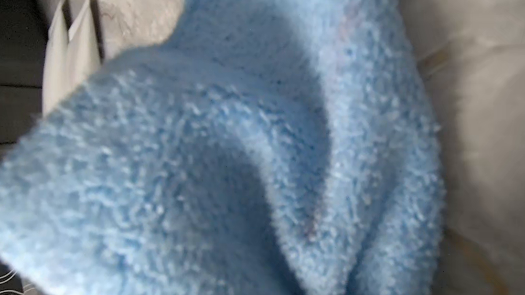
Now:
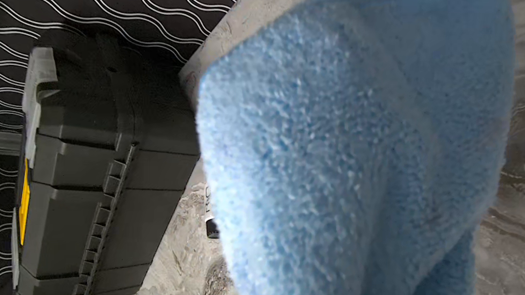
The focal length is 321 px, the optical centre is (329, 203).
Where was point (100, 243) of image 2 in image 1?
out of view
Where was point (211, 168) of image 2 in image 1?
moved
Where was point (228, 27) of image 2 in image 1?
out of view
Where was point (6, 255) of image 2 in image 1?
out of view
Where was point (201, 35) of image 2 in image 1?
out of view
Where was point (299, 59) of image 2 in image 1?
moved
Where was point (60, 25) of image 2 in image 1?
out of view
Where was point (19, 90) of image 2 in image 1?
out of view
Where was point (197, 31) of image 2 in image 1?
out of view
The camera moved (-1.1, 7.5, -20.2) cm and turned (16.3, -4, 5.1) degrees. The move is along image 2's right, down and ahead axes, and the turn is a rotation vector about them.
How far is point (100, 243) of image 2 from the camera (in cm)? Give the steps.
Match in image 1: out of view, so can't triangulate
Depth by eye ≈ 48.4 cm
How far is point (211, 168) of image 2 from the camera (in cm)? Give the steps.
Match in image 1: it moved, so can't triangulate
Depth by eye ≈ 8.2 cm
